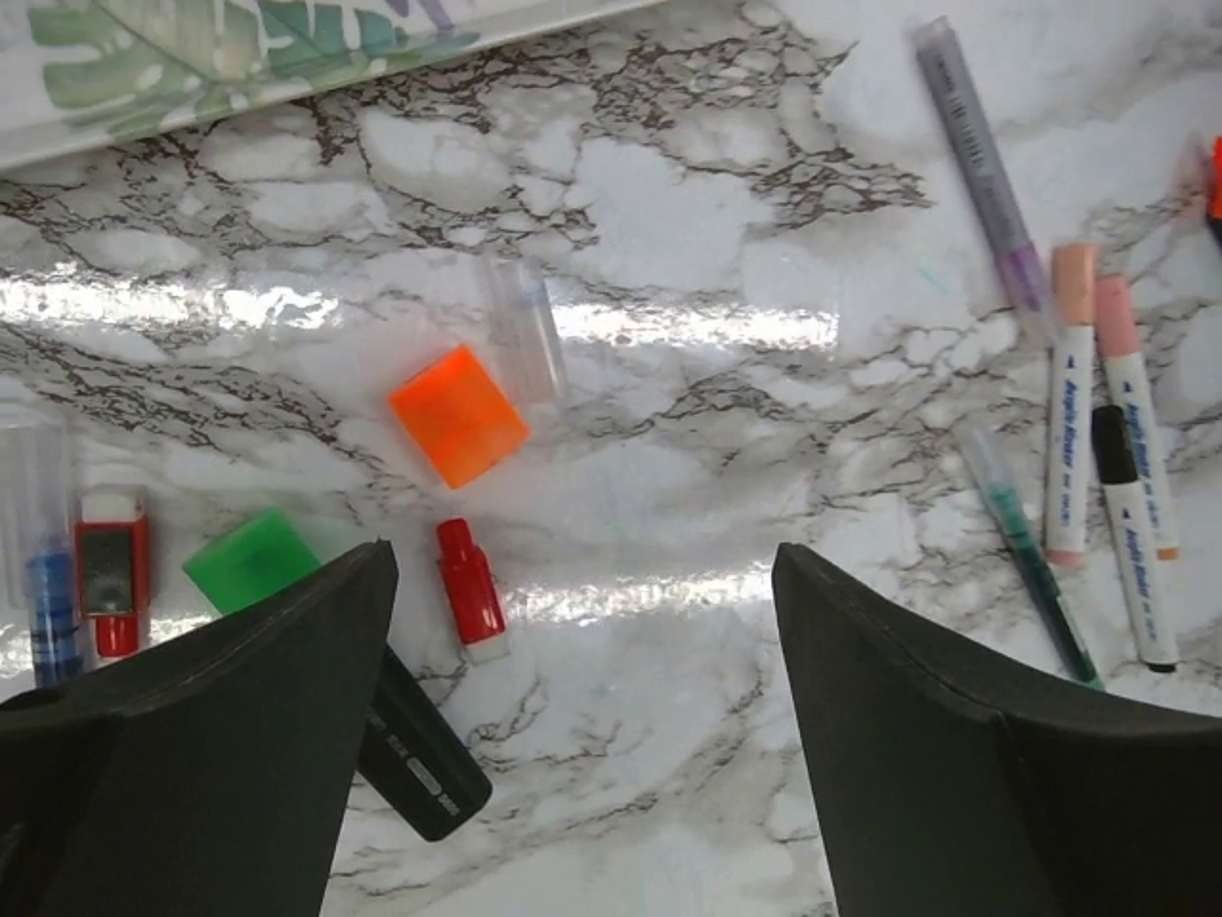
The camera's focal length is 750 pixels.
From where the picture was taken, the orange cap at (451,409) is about 7.8 inches away.
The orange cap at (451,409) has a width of 1.0 inches.
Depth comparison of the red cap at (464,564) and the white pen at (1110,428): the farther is the white pen.
